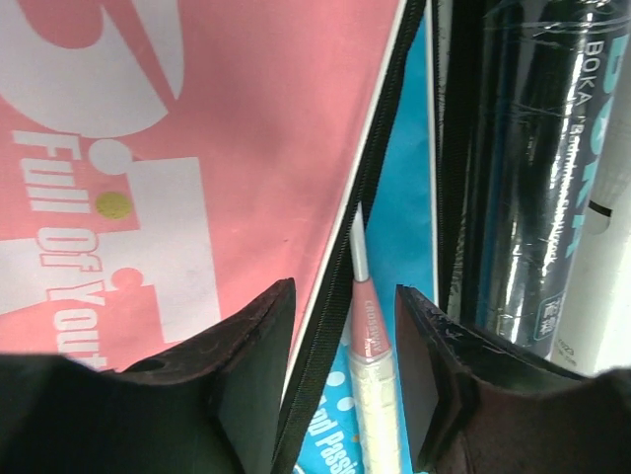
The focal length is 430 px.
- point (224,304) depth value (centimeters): 19
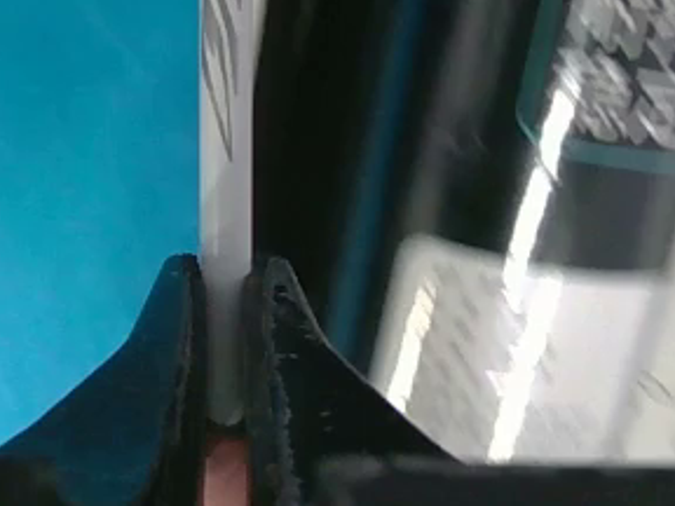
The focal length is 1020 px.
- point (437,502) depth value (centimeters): 3
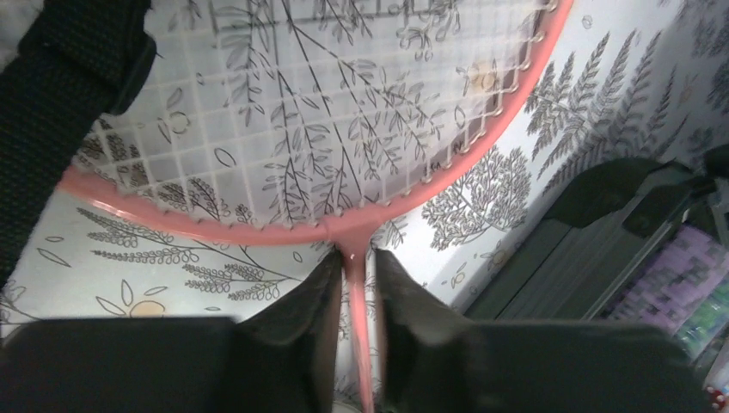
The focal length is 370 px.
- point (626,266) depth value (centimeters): 16
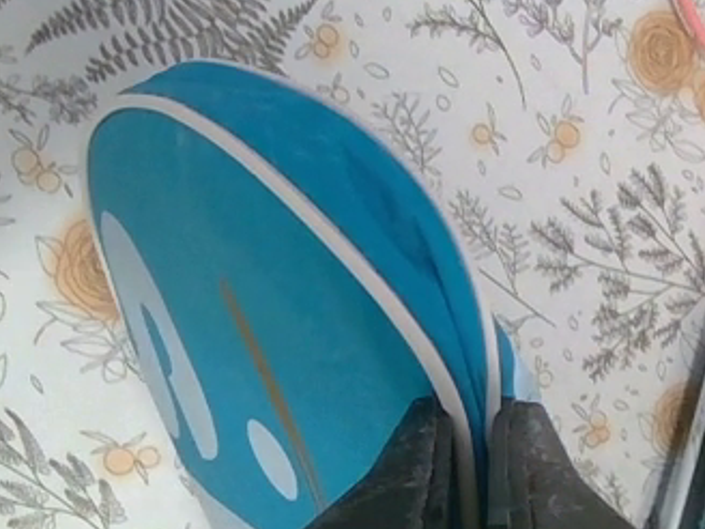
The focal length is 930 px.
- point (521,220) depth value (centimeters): 42
